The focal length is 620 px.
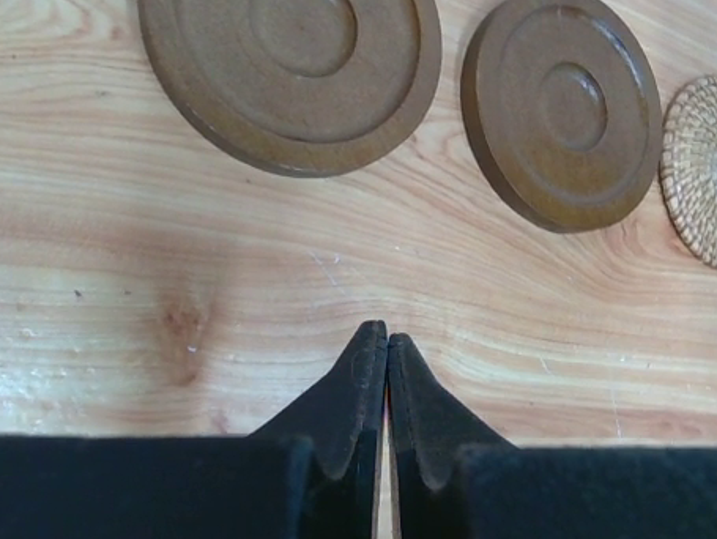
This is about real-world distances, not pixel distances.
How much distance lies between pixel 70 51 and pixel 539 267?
0.19m

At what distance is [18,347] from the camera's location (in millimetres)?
182

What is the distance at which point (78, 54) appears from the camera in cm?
19.3

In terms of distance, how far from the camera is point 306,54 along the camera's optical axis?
0.720ft

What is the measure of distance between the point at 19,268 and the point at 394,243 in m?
0.12

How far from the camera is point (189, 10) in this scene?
0.20 m

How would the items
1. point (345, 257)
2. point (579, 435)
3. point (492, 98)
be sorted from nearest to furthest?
point (345, 257), point (492, 98), point (579, 435)

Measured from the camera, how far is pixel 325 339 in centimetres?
22.1

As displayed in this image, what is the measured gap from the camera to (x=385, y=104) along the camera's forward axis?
0.23 meters

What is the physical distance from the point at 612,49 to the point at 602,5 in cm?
2.0

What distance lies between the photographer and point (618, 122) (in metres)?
0.28

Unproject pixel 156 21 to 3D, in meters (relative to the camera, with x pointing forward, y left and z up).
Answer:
(0.195, 0.063, 0.078)

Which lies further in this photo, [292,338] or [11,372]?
[292,338]

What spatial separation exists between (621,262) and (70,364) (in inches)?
9.25

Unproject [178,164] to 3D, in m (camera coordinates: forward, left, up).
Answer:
(0.204, 0.059, 0.034)

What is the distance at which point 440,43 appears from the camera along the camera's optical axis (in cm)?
23.7

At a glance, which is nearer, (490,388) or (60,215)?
(60,215)

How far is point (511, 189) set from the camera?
249 mm

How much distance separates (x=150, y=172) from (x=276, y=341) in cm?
6.9

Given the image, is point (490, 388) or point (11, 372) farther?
point (490, 388)

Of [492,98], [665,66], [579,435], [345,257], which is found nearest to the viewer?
[345,257]

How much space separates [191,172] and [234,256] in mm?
31

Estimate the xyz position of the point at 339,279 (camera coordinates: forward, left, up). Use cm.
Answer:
(22.5, 0.7, -0.4)
